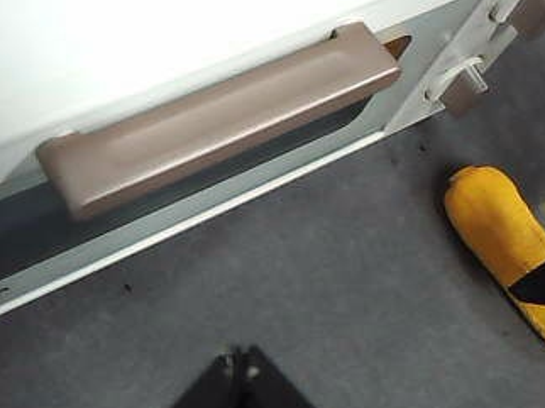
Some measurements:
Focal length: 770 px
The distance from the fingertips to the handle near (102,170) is 14.4 cm.
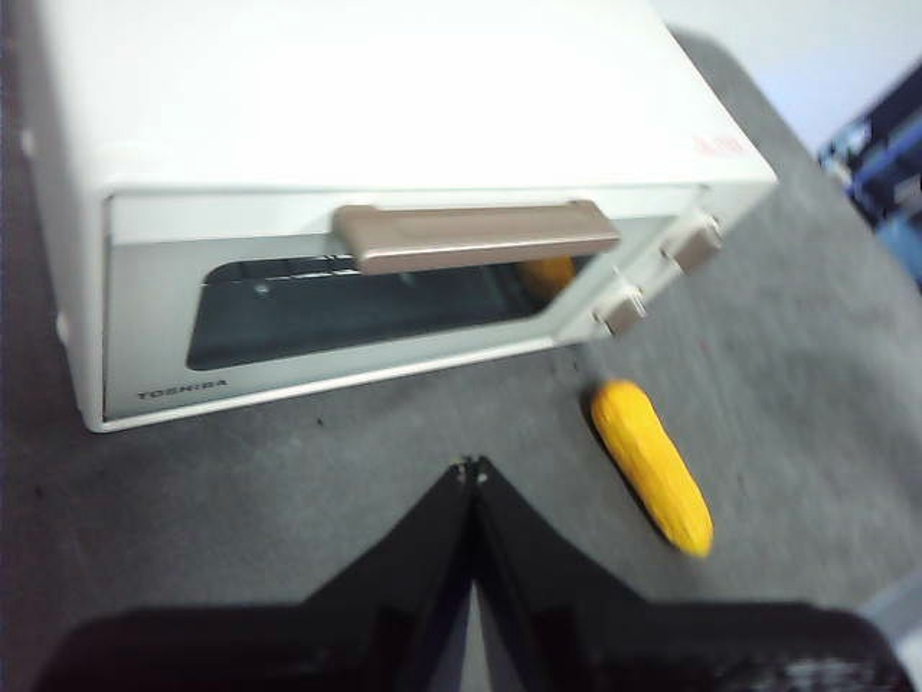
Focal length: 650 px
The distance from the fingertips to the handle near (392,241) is 14.3 cm.
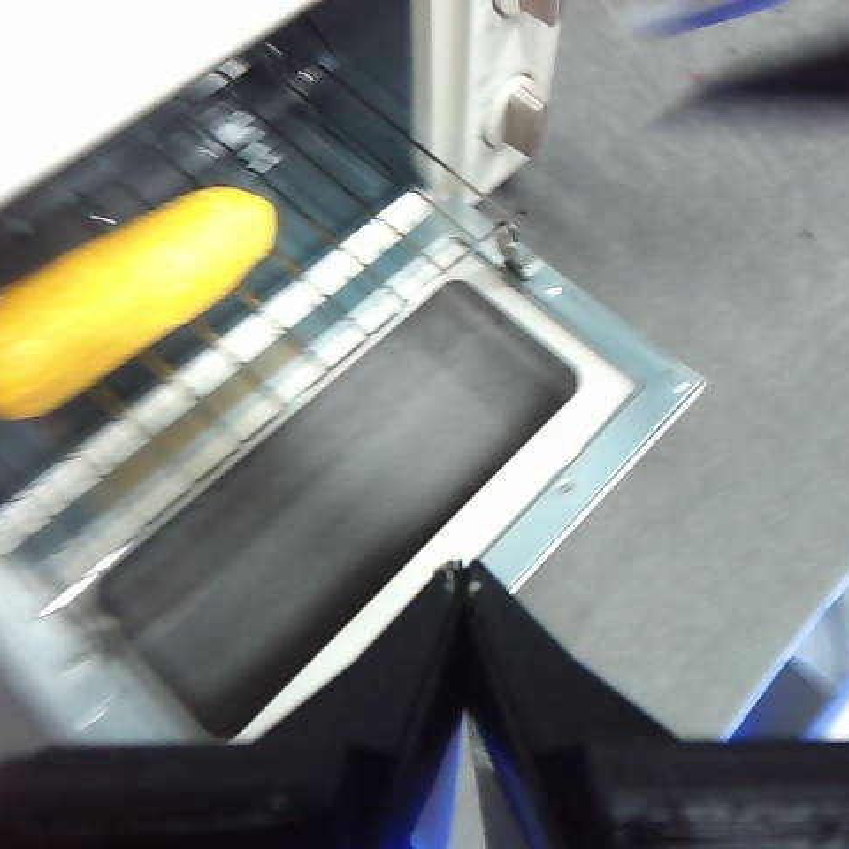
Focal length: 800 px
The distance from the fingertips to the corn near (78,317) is 22.4 cm.
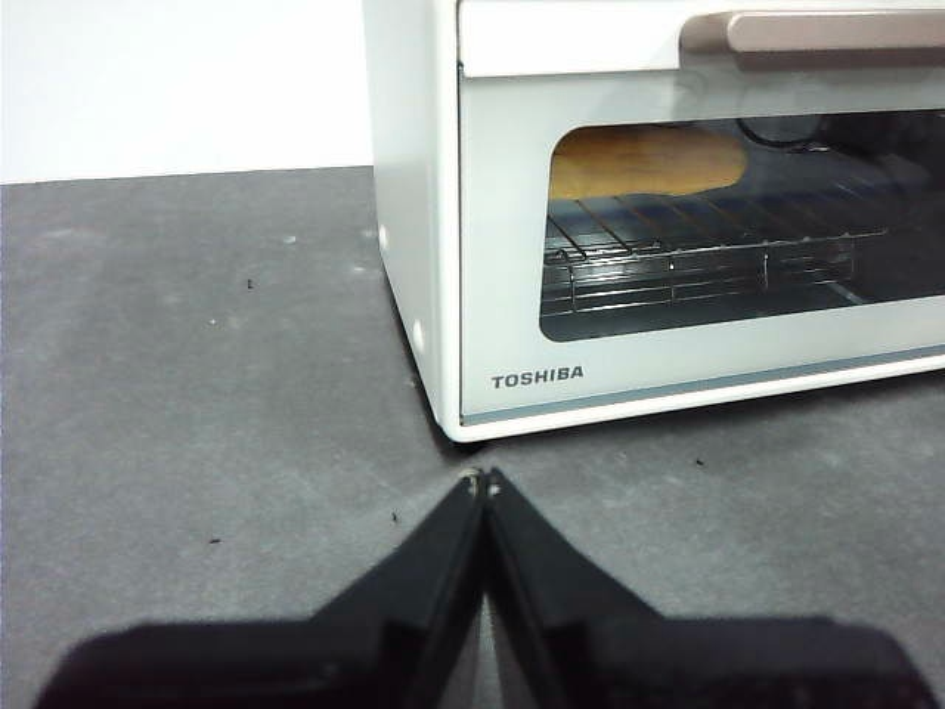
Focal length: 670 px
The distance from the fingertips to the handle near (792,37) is 17.2 cm.
